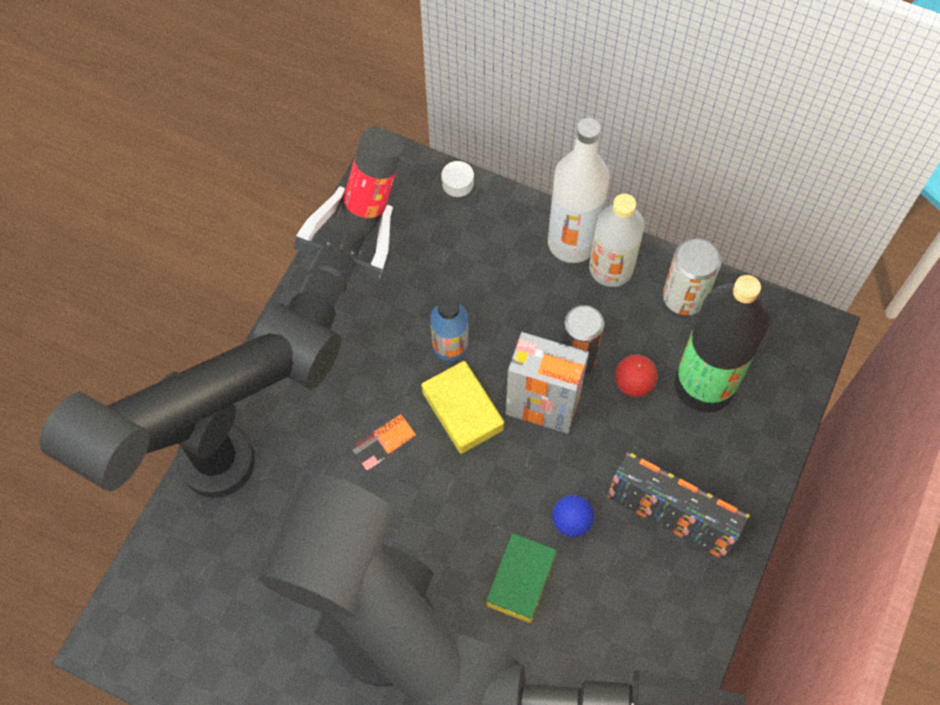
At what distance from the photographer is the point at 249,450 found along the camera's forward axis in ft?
5.580

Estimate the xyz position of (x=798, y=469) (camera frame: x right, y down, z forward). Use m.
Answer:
(0.461, 0.165, 1.719)

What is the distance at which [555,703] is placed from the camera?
1.302m

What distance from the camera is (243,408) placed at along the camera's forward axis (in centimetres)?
176.3

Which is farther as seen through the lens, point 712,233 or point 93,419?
point 712,233

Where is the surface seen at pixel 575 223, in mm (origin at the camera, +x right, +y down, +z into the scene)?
(150, -185, 1749)

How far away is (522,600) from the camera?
5.297ft

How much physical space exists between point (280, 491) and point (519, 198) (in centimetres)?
58.5

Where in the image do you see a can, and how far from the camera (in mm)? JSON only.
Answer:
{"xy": [584, 332], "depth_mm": 1660}

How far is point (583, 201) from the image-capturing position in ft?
5.555

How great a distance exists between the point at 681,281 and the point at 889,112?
372 millimetres

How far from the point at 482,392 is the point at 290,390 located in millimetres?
281

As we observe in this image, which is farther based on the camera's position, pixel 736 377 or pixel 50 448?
pixel 736 377

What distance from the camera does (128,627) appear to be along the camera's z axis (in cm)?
163.5

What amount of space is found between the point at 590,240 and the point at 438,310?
27.4cm

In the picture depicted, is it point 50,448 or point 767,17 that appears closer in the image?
point 50,448

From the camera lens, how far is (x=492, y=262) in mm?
1858

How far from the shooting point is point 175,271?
9.373ft
